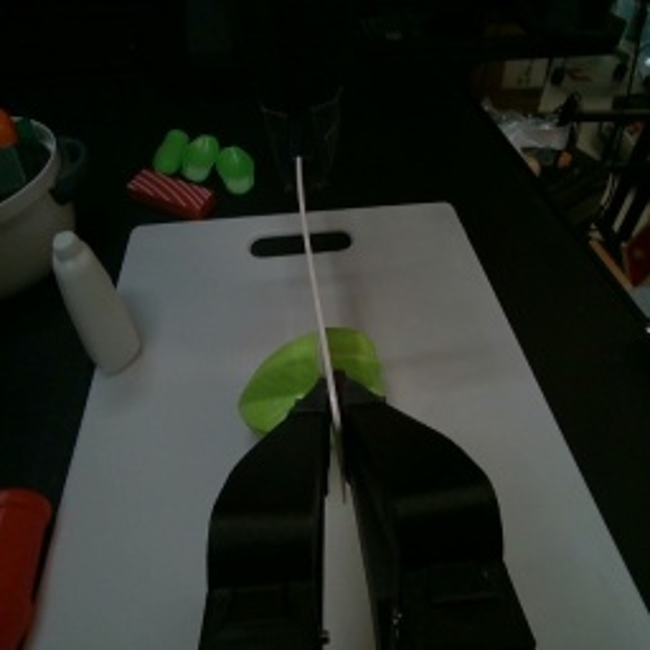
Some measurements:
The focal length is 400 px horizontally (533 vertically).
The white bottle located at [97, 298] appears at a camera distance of 20.8 centimetres.
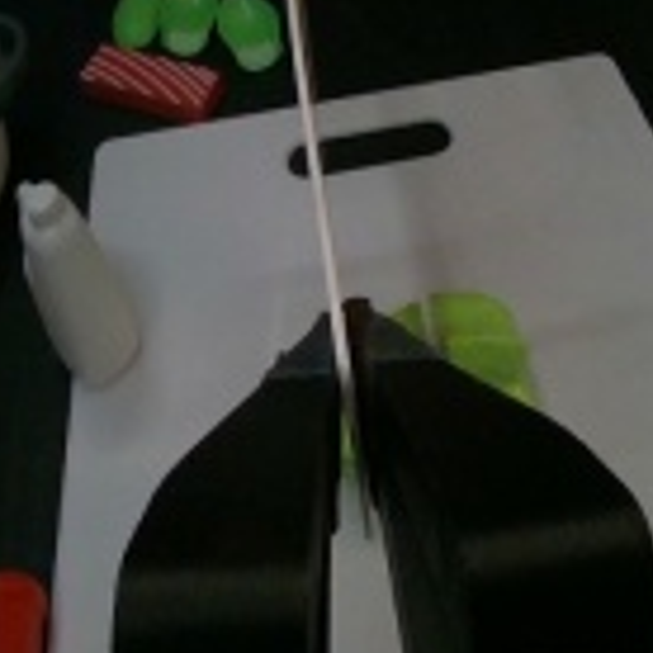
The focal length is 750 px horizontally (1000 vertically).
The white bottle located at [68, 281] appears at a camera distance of 25.1 centimetres.
